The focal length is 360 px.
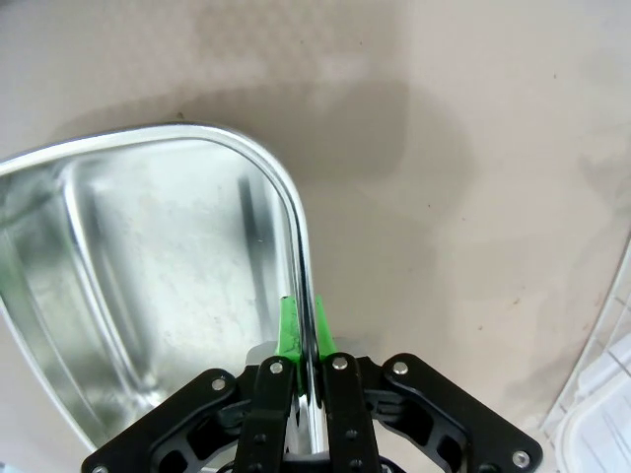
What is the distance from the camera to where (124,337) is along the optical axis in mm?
176

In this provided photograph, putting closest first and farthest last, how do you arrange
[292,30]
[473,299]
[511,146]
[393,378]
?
[393,378] < [292,30] < [511,146] < [473,299]

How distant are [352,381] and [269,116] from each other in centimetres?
10.2

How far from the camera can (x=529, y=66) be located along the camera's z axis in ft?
0.420

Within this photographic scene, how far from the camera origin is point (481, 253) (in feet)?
0.556

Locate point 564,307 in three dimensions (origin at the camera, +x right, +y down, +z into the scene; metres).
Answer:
(0.162, 0.042, 0.192)

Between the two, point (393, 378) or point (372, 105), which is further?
point (372, 105)

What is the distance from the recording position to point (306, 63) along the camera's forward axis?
0.419 ft

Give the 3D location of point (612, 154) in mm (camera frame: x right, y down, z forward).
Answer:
(167, -50, 147)

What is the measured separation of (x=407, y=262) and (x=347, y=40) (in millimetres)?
104

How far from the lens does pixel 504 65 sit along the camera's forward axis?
0.129 metres

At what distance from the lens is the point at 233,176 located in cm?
14.4

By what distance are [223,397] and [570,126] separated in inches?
7.48

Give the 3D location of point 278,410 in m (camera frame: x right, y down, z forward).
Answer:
(-0.010, 0.043, 0.086)

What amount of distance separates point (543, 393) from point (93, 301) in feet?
1.062

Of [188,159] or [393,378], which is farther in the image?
[188,159]

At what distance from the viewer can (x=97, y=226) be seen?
0.149 meters

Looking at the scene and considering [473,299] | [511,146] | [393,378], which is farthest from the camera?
[473,299]

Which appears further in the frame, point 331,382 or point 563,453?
point 563,453

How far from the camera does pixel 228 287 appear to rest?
16.6 cm

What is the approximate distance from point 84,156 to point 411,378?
0.514 ft

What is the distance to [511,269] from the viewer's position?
0.575ft

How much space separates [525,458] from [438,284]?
119 mm
